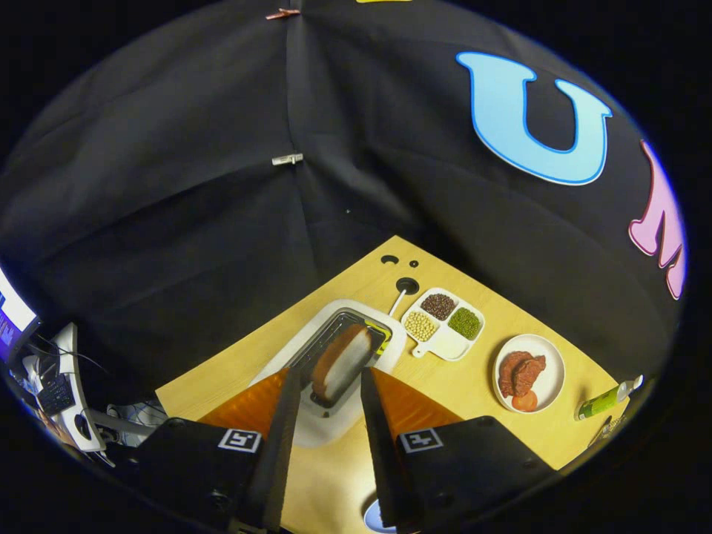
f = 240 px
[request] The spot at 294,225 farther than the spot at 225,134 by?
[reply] Approximately 37.0 centimetres.
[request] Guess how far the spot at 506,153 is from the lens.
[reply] Approximately 39.1 centimetres.
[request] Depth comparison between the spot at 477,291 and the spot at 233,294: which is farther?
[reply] The spot at 233,294.
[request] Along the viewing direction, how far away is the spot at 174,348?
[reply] Approximately 72.2 centimetres.
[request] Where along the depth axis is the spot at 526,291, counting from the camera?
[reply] Approximately 53.7 centimetres.
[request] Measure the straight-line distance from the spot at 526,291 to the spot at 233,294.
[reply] Approximately 98.9 centimetres.
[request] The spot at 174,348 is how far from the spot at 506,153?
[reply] Approximately 127.9 centimetres.
